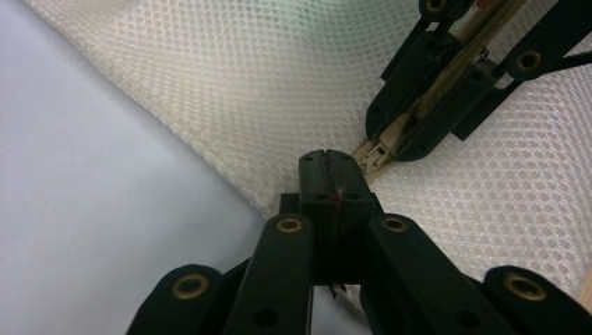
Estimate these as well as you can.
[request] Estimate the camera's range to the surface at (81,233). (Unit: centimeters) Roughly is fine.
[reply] 11 centimetres
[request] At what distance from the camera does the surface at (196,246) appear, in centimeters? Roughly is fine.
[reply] 11 centimetres
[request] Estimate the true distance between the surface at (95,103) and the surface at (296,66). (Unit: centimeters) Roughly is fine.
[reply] 9 centimetres
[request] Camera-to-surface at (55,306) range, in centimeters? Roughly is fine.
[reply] 10 centimetres
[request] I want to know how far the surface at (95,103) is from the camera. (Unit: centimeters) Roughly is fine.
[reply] 13 centimetres
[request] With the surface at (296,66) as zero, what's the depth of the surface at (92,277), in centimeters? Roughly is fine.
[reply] -4 centimetres
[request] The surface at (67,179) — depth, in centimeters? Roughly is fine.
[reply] 12 centimetres
